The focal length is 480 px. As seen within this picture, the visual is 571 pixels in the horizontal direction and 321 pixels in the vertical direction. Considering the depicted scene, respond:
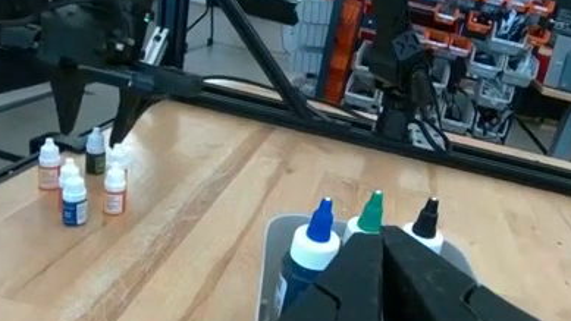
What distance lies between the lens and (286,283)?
0.282 meters

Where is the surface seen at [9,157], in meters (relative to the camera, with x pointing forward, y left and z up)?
(2.255, 1.226, 0.013)

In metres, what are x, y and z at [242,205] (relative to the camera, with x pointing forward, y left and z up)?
(0.501, 0.042, -0.047)

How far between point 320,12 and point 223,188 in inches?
90.27

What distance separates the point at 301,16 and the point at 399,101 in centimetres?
215.8

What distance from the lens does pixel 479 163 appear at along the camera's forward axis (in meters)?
0.696

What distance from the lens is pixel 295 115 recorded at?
0.741 metres

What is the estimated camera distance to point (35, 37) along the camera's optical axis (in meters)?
0.454

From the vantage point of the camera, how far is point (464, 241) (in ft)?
1.651

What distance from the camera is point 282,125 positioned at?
0.740 meters

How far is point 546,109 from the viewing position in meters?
2.591

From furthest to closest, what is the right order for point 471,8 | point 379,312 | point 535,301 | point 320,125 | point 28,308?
point 471,8 → point 320,125 → point 535,301 → point 28,308 → point 379,312

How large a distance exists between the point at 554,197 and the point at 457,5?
1689mm

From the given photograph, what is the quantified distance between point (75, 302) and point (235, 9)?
1.602 feet

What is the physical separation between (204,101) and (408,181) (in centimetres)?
34.0

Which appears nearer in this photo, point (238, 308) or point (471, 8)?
point (238, 308)

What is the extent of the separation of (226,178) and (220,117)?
19.8 centimetres

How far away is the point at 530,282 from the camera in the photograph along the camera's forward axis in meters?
0.447

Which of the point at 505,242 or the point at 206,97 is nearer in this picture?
the point at 505,242

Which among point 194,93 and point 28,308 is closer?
point 28,308

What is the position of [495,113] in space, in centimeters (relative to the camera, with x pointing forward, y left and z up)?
(214.7, -98.5, 22.0)

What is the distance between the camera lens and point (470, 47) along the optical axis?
212.4 centimetres

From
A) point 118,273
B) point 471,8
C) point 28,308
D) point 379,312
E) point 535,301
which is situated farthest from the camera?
point 471,8
